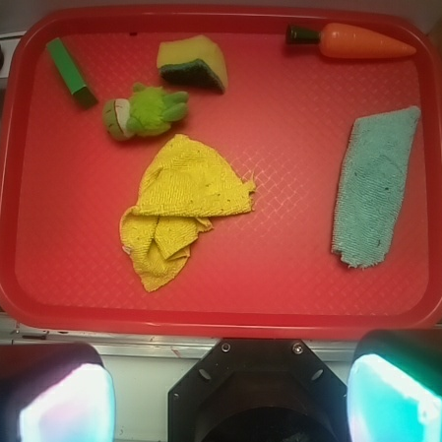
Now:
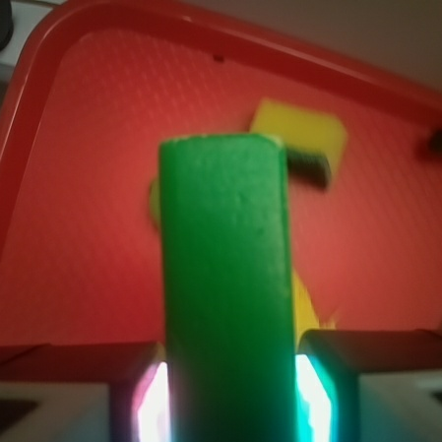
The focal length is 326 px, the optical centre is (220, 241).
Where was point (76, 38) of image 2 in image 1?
[42, 48]
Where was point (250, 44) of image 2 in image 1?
[148, 18]
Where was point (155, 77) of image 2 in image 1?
[95, 56]
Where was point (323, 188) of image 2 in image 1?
[219, 92]
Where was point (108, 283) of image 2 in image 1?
[93, 191]
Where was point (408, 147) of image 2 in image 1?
[276, 50]
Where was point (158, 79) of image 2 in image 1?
[98, 57]
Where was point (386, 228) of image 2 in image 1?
[275, 107]
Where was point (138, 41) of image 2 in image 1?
[81, 39]
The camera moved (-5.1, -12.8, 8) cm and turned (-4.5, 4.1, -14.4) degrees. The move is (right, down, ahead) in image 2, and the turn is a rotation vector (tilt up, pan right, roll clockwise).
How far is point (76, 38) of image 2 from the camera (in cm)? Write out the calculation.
Match in image 1: (42, 48)
Lens distortion: too large to triangulate
Depth: about 20.2 cm
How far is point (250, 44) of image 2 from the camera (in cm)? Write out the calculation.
Match in image 1: (148, 18)
Lens distortion: too large to triangulate
Depth: about 20.0 cm
